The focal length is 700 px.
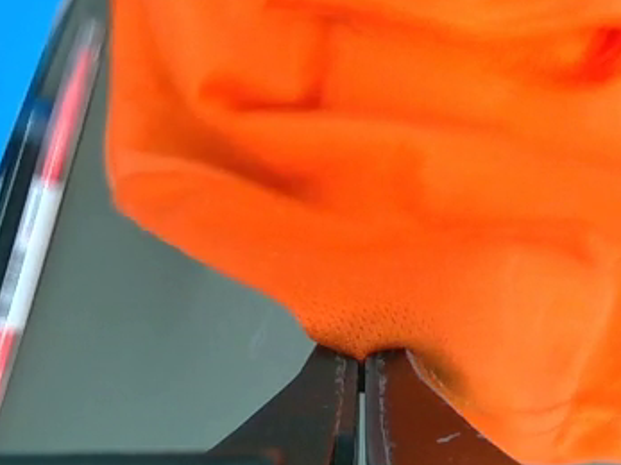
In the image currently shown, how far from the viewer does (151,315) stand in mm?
243

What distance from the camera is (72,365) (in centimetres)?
24.1

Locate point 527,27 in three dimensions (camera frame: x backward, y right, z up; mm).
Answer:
(-230, 72, 68)

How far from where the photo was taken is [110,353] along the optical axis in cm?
24.2

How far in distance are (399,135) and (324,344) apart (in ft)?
0.401

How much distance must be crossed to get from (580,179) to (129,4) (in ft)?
0.535

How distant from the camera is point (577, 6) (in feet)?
0.757

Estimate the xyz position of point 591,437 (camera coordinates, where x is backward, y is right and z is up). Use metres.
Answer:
(-0.234, 0.097, -0.071)

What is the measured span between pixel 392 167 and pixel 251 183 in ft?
0.155

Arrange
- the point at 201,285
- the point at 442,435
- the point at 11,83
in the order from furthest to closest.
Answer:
the point at 201,285 → the point at 11,83 → the point at 442,435

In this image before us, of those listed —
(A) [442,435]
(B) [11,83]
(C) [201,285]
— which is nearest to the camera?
(A) [442,435]

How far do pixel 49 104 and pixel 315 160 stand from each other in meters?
0.087

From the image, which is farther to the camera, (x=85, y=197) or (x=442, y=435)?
(x=85, y=197)

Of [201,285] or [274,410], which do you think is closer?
[274,410]

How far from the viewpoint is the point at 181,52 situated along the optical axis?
0.723 feet

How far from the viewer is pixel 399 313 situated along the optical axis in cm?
13.2

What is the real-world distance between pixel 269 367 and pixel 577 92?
0.147m

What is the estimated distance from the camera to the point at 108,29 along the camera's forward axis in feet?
0.776

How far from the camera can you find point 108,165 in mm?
236

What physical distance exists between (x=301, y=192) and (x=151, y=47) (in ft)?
0.217

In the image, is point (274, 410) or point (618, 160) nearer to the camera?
point (274, 410)

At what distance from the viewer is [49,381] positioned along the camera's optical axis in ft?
0.789

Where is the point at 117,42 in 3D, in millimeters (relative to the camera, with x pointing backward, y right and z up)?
(-229, -61, 61)
